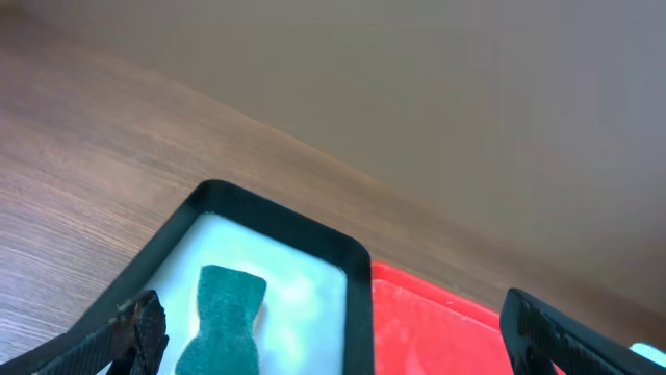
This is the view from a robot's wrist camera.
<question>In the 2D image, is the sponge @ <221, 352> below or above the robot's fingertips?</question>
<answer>below</answer>
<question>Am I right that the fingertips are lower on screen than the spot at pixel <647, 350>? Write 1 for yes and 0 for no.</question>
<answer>0</answer>
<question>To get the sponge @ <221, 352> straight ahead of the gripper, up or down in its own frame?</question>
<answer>down</answer>
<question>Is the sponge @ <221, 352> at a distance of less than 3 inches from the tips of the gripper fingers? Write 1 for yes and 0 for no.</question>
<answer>0</answer>
